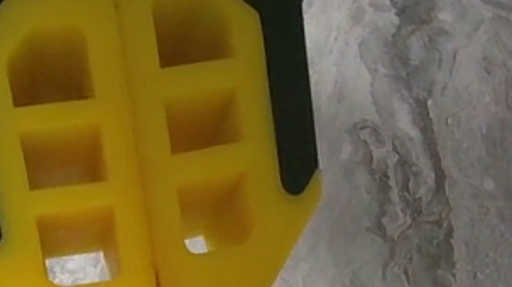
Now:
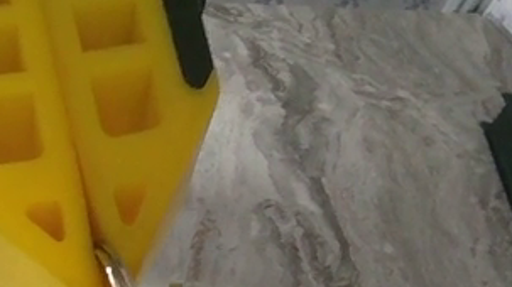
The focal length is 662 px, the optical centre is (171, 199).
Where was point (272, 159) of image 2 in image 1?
[377, 74]
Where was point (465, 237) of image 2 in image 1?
out of view
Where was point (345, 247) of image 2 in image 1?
[441, 179]
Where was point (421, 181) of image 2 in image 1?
out of view
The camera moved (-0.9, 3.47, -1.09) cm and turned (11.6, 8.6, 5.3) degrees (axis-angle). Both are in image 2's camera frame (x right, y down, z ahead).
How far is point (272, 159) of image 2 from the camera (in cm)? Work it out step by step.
Same point in image 1: (377, 74)
Lens distortion: small
Without the rotation = (377, 74) rotated by (-11.6, -8.6, -5.3) degrees = (264, 198)
Parallax in y = 198 − 159 = 39 px
Pixels from centre = 198 − 199 = -1 px
Depth = (focal length × move down − pixels from centre × move ahead) / parallax = (662 × 3.47 − (-1) × (-1.09)) / 39 = (2297.14 − 1.09) / 39 = 2296.05 / 39 = 58.9 cm
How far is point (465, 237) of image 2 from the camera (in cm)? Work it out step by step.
Same point in image 1: out of view, so can't triangulate
Depth by eye ≈ 57.6 cm
